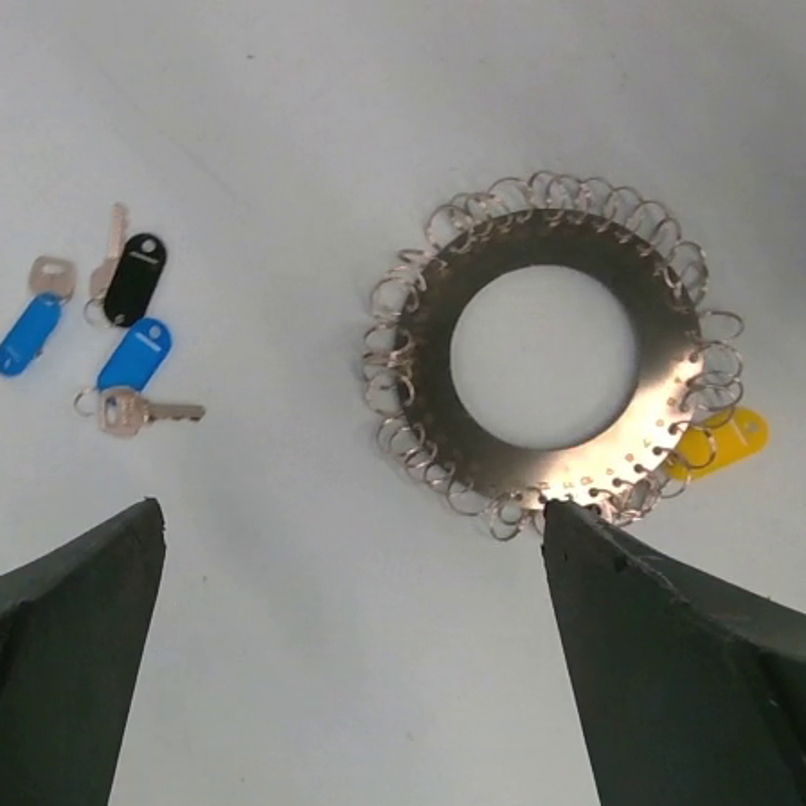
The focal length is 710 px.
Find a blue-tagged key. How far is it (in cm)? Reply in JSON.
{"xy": [146, 342], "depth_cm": 34.4}
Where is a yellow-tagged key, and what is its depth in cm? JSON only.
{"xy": [742, 436], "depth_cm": 31.4}
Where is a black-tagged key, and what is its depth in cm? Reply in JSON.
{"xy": [143, 259], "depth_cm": 34.7}
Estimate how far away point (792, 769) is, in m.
0.065
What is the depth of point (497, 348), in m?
0.329
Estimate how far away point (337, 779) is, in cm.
33.2
